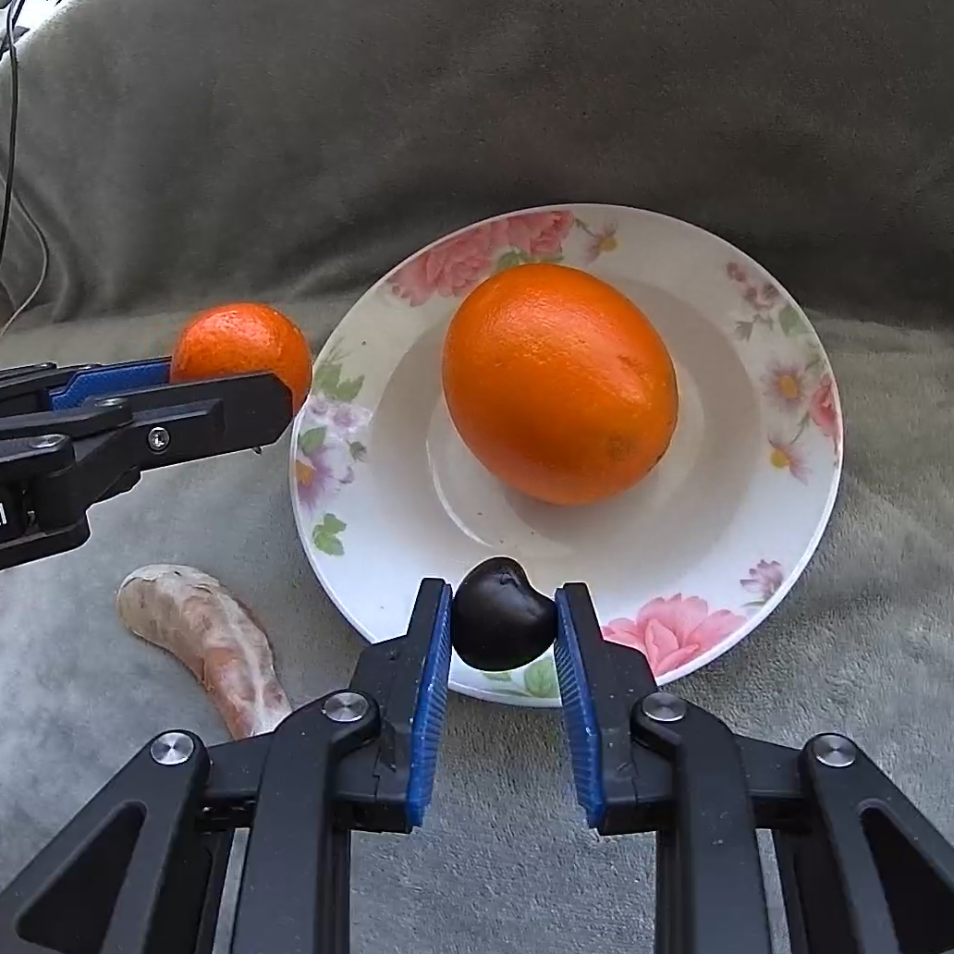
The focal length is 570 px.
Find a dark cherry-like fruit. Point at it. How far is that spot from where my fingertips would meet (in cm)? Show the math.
Where the fingertips would meet: at (499, 610), depth: about 12.9 cm
Dark cherry-like fruit: at (503, 625), depth: about 11.3 cm
Forward = object depth - fingertip depth = 11.3 - 12.9 = -1.6 cm
Right of the fingertips: about 0.1 cm
Down from the fingertips: about -0.1 cm
Distance = sqrt(forward^2 + right^2 + down^2) = sqrt((-1.6)^2 + 0.1^2 + (-0.1)^2) = 1.6 cm
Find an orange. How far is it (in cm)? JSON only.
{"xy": [560, 396], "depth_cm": 14.3}
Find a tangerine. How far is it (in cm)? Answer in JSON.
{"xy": [239, 348], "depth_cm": 13.5}
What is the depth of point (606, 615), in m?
0.15
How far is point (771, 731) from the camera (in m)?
0.14
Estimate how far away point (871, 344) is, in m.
0.19
